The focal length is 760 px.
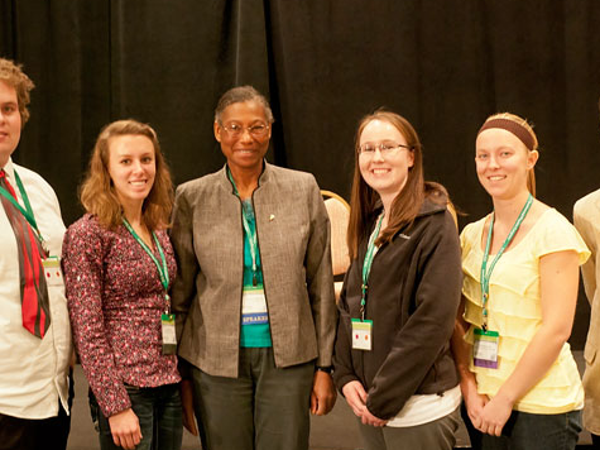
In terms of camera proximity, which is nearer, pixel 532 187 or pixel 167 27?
pixel 532 187

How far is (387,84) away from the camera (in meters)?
4.80

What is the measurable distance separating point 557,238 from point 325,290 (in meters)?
0.65

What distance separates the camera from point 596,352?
2.32 meters

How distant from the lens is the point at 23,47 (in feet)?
15.2

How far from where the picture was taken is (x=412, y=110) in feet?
15.8

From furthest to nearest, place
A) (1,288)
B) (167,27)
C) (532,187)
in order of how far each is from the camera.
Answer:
(167,27), (532,187), (1,288)

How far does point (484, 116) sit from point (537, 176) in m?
0.51

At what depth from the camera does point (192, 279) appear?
2258 mm

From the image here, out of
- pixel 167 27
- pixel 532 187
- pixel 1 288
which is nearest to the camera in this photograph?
pixel 1 288

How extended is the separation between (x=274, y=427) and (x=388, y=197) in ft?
2.38

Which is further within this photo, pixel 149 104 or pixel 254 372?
pixel 149 104

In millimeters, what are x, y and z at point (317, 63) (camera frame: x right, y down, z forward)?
(103, -984, 4736)

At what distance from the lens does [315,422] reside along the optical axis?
3.13 m

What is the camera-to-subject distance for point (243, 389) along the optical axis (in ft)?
7.12

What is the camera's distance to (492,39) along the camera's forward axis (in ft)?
16.0

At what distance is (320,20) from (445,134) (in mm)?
1044

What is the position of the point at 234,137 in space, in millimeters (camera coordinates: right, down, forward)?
(-192, -254, 2210)

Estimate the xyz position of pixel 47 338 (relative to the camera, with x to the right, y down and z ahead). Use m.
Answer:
(-0.68, 0.30, 1.98)

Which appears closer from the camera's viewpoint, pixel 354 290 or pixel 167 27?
pixel 354 290

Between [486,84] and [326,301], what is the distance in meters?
3.05

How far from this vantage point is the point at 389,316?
202 centimetres

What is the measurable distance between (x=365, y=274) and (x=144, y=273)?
61 centimetres
